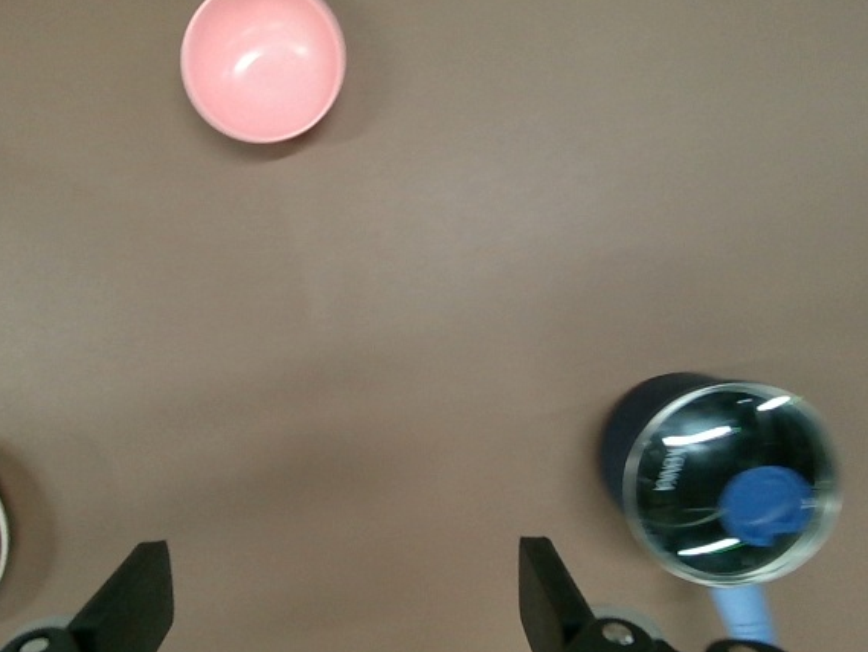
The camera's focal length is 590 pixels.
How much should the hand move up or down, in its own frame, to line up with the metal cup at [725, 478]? Down 3.7 in
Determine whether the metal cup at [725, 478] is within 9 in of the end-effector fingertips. No
